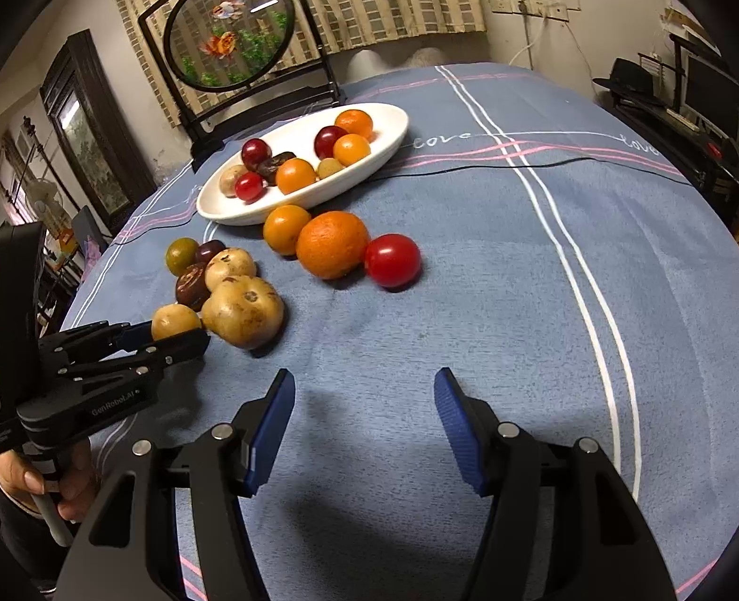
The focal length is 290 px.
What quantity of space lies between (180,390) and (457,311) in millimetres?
184

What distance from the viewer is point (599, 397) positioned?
93 mm

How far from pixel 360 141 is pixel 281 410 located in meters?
0.23

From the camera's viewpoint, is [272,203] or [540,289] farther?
[272,203]

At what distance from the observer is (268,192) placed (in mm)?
286

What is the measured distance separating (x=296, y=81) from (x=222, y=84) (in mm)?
687

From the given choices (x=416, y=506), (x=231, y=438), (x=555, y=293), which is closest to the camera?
(x=231, y=438)

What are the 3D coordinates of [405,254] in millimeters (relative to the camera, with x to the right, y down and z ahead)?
(19, -25, 153)

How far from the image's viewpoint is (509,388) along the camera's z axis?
0.11 m

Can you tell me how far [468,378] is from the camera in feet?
0.41

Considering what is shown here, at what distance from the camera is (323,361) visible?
0.15 meters

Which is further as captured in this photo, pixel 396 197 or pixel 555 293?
pixel 396 197

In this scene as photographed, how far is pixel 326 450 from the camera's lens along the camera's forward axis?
11.9 centimetres

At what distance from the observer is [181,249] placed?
22.6 cm

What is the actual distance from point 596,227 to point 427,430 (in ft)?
0.56

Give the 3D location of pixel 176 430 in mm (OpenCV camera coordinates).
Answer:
(-123, 83, 141)

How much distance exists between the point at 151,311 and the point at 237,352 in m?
0.15

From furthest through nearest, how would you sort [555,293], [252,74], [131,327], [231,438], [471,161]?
[252,74], [471,161], [131,327], [555,293], [231,438]

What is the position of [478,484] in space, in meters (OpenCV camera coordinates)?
(0.029, 0.048, 0.061)

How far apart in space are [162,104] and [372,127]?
1392 mm

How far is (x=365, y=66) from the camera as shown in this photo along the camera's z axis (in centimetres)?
87.5

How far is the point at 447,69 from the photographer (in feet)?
1.50

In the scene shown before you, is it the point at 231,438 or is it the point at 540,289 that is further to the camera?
the point at 540,289
